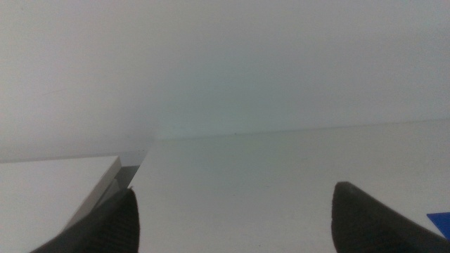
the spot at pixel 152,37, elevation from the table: 21 cm
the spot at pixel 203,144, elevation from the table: 0 cm
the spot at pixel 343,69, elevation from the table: 12 cm
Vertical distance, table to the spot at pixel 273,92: 9 cm
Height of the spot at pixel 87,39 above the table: 22 cm
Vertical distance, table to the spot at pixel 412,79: 9 cm
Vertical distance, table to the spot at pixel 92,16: 26 cm
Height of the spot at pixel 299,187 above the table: 0 cm
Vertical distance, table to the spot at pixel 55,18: 26 cm
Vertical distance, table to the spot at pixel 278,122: 2 cm
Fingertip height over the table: 20 cm
